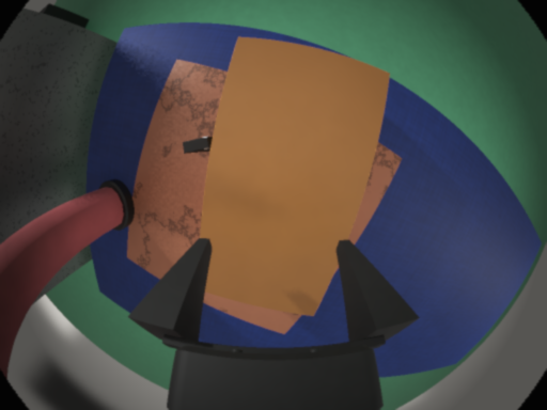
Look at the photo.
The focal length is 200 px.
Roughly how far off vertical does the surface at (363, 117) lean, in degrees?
90 degrees.
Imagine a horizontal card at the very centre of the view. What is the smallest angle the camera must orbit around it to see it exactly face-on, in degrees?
17 degrees.
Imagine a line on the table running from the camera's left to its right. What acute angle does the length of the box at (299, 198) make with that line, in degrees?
78 degrees.
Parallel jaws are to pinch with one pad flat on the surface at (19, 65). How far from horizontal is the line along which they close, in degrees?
0 degrees.
